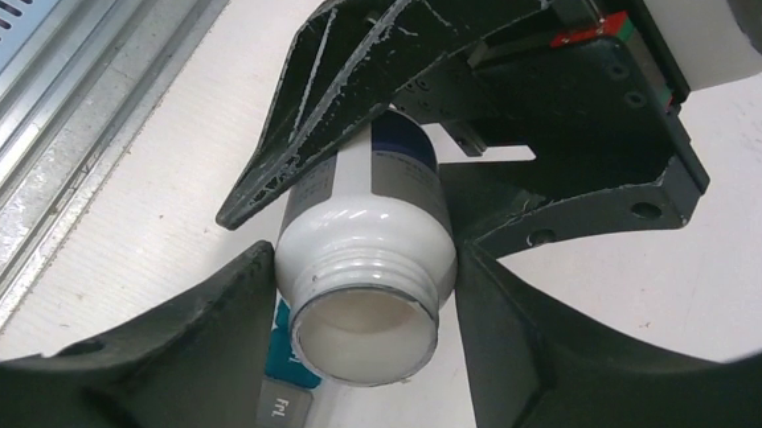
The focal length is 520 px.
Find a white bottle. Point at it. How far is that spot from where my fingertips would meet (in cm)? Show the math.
Where the fingertips would meet: pixel (366, 253), depth ≈ 14.9 cm
White bottle: pixel (364, 255), depth ≈ 12.2 cm
Forward = object depth − fingertip depth = 12.2 − 14.9 = -2.7 cm
Right of the fingertips ≈ 0.0 cm
Down from the fingertips ≈ -0.3 cm
Total distance = √(forward² + right² + down²) = √((-2.7)² + 0.0² + (-0.3)²) = 2.7 cm
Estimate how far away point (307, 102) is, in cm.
16.1
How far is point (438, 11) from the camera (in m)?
0.121
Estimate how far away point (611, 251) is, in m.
0.419
